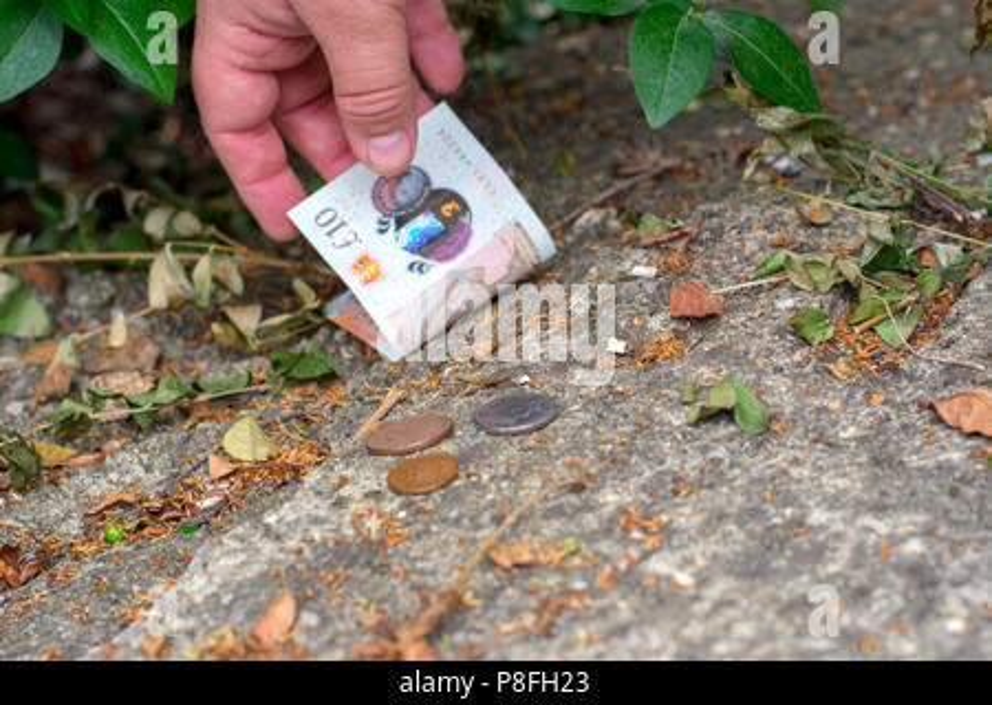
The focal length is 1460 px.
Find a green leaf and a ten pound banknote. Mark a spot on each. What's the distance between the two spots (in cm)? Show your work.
Green leaf: pixel (766, 58), depth ≈ 44.6 cm
Ten pound banknote: pixel (422, 239), depth ≈ 48.3 cm
Difference in the image plane ≈ 11.9 cm
Depth difference = 48.3 - 44.6 = 3.7 cm
Distance = √(difference in the image plane² + depth difference²) = √(11.9² + 3.7²) = 12.5 cm
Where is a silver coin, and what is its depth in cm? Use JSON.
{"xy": [516, 413], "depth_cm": 41.6}
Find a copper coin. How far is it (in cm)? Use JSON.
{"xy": [408, 435], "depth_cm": 41.8}
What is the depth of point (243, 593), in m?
0.375
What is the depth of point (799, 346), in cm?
42.5
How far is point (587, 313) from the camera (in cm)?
45.9
